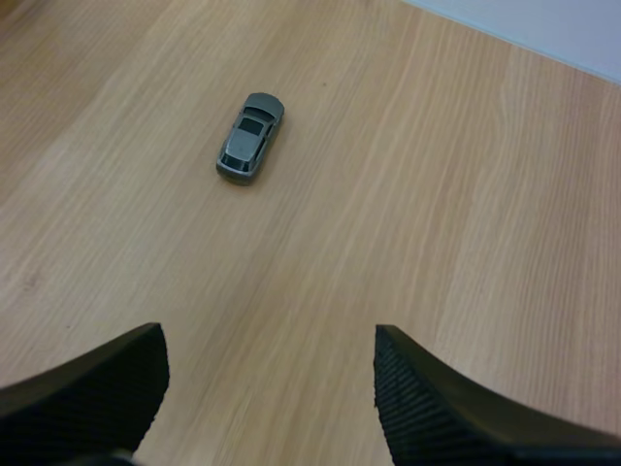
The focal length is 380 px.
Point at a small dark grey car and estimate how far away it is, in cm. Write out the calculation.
Pixel: (257, 123)
Edge pixels: (231, 128), (268, 146)
Size in the image = sqrt((268 - 231)^2 + (146 - 128)^2) = 41 px
Actual size: about 2.5 cm
Distance = focal length * actual size / size in the image = 380 * 2.5 / 41 = 23.2 cm
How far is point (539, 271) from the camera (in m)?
0.25
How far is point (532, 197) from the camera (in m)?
0.27
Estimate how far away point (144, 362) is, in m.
0.10
